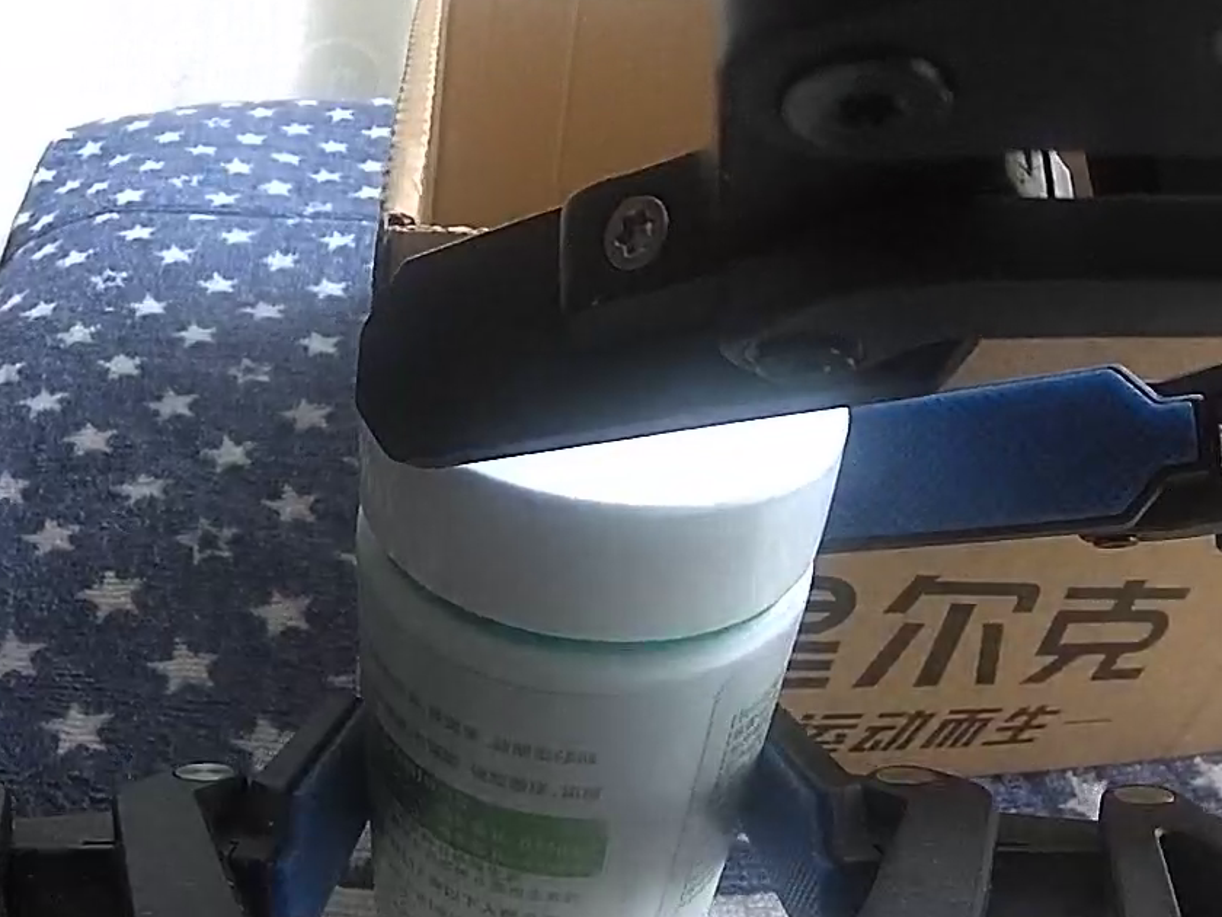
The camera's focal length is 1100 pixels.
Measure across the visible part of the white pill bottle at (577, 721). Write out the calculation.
Real span ≈ 4.3 cm
Endpoints: (370, 729), (768, 715)
Span in pixels = sqrt((768 - 370)^2 + (729 - 715)^2) = 398 px
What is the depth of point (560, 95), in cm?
33.0
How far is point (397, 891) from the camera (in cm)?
13.0
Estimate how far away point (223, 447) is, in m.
0.25
